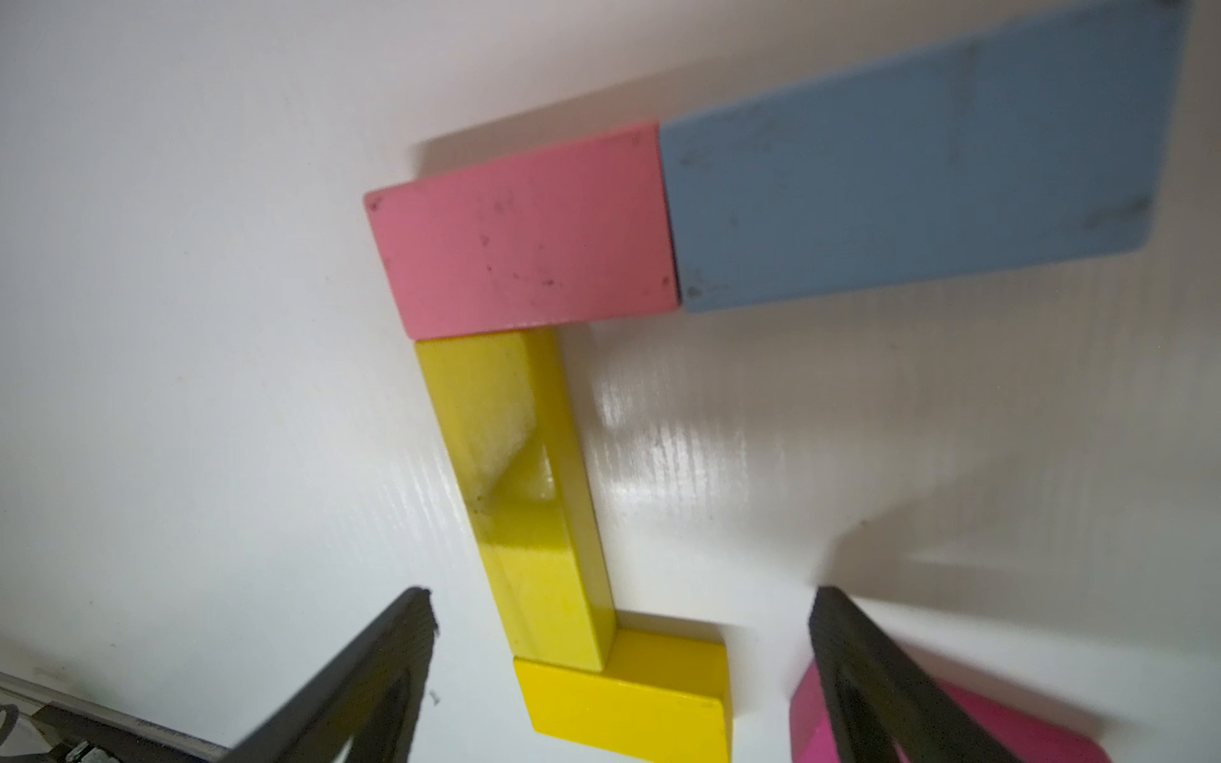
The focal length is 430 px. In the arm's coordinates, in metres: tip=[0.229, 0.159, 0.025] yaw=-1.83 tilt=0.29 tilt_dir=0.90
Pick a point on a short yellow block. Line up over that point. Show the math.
Short yellow block: pixel (634, 700)
Going straight down, the gripper lands at: (637, 554)
Offset right in the picture ~ 0.002 m
Offset up in the picture ~ -0.035 m
Picture right, in the arm's axes = (cos(yaw), sin(yaw)) = (cos(-1.83), sin(-1.83)) = (-0.256, -0.967)
Picture up, in the arm's axes = (-sin(yaw), cos(yaw)) = (0.967, -0.256)
Move = offset right * picture right + offset up * picture up = 0.002 * (-0.256, -0.967) + (-0.035) * (0.967, -0.256) = (-0.034, 0.007) m
Goal = tip + move = (0.229, 0.159) + (-0.034, 0.007) = (0.195, 0.166) m
Distance to move = sqrt((-0.034)**2 + 0.007**2) = 0.035 m
Lined up before moving (within 0.02 m)? 0.035 >= 0.02, so no
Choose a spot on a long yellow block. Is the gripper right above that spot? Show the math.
Long yellow block: pixel (530, 503)
Going straight down, the gripper lands at: (637, 554)
Offset right in the picture ~ -0.025 m
Offset up in the picture ~ 0.018 m
Picture right, in the arm's axes = (cos(yaw), sin(yaw)) = (cos(-1.83), sin(-1.83)) = (-0.256, -0.967)
Picture up, in the arm's axes = (-sin(yaw), cos(yaw)) = (0.967, -0.256)
Move = offset right * picture right + offset up * picture up = -0.025 * (-0.256, -0.967) + 0.018 * (0.967, -0.256) = (0.024, 0.020) m
Goal = tip + move = (0.229, 0.159) + (0.024, 0.020) = (0.253, 0.179) m
Distance to move = sqrt(0.024**2 + 0.020**2) = 0.031 m
Lined up (within 0.02 m)? 0.031 >= 0.02, so no
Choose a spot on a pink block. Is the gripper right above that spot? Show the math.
Pink block: pixel (530, 238)
Going straight down, the gripper lands at: (637, 554)
Offset right in the picture ~ -0.018 m
Offset up in the picture ~ 0.076 m
Picture right, in the arm's axes = (cos(yaw), sin(yaw)) = (cos(-1.83), sin(-1.83)) = (-0.256, -0.967)
Picture up, in the arm's axes = (-sin(yaw), cos(yaw)) = (0.967, -0.256)
Move = offset right * picture right + offset up * picture up = -0.018 * (-0.256, -0.967) + 0.076 * (0.967, -0.256) = (0.078, -0.002) m
Goal = tip + move = (0.229, 0.159) + (0.078, -0.002) = (0.307, 0.157) m
Distance to move = sqrt(0.078**2 + (-0.002)**2) = 0.078 m
Lined up (within 0.02 m)? 0.078 >= 0.02, so no
